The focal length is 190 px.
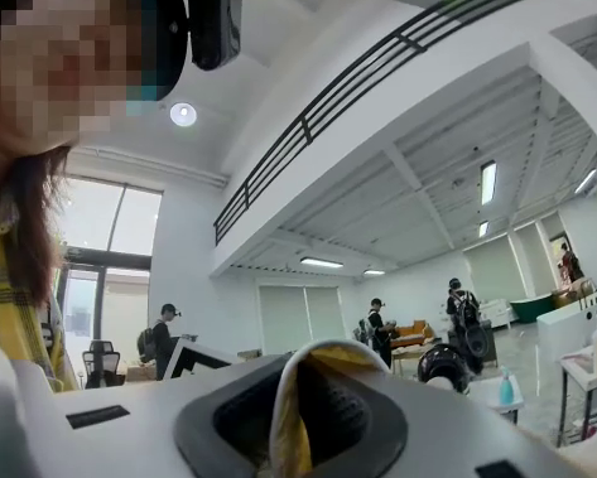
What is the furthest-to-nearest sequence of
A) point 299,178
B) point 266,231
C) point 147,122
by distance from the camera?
1. point 147,122
2. point 266,231
3. point 299,178

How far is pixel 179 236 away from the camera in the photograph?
365.7cm

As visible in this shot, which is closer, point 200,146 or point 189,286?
point 189,286

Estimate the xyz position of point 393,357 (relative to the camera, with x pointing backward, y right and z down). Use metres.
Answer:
(-3.308, 2.022, 2.468)

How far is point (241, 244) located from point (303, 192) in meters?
1.320

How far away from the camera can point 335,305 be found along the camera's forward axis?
20.140 ft

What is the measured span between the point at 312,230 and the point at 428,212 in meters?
2.086

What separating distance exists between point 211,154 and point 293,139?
2926 millimetres

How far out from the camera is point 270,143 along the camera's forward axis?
3071 mm

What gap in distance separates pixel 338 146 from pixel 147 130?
4.295 m

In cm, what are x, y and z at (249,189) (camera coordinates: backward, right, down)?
(-322.4, -84.7, -86.0)

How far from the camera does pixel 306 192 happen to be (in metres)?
1.856

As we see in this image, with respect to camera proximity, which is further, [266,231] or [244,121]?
[244,121]

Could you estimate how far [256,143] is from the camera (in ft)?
11.629

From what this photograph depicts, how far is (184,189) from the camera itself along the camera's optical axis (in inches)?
159.62

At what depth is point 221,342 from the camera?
3409 mm

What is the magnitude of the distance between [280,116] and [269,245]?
2295mm

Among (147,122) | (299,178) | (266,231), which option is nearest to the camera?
(299,178)

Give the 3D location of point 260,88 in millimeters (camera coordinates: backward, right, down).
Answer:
(-3159, -709, -2880)

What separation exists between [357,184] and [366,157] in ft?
2.445

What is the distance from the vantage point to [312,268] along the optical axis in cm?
514.9

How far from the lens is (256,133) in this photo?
356.9cm

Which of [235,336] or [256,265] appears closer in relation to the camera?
[235,336]
